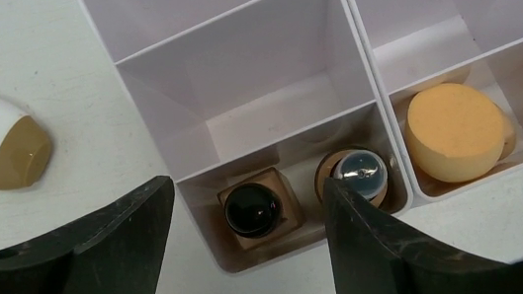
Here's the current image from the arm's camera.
Question: Scanning upward from the bottom edge of the image, which of the black-capped bottle at (251, 211) or the tan-orange sponge do you hit first?
Answer: the black-capped bottle

Question: In a swap of the tan-orange sponge and the black-capped bottle at (251, 211), is the tan-orange sponge's trip across the image toward the left or right?
Answer: left

Question: Which direction, right or left, must x grow across the image so that the tan-orange sponge gets a smaller x than the black-capped bottle at (251, 211)?
Answer: left

